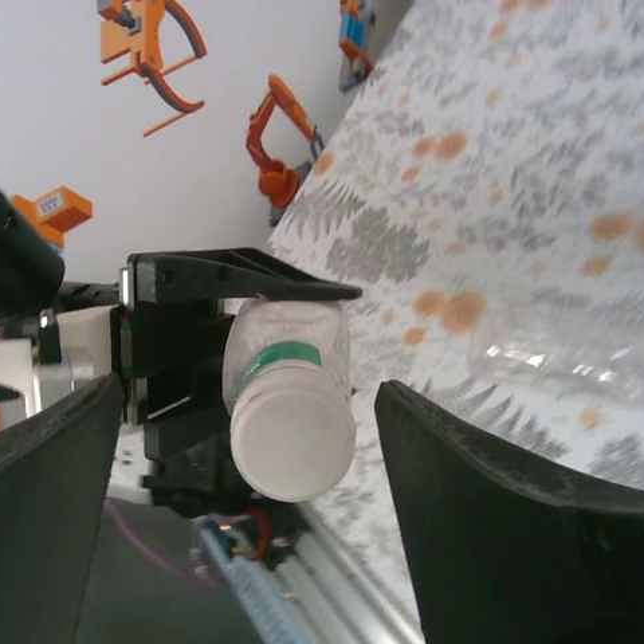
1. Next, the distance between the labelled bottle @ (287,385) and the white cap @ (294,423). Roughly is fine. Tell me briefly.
approx 1 cm
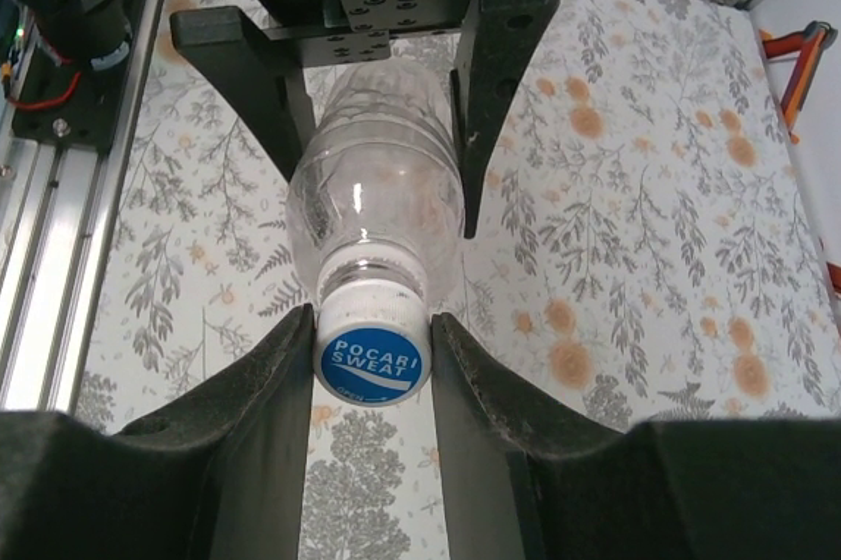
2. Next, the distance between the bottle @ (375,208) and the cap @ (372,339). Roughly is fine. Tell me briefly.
approx 5 cm
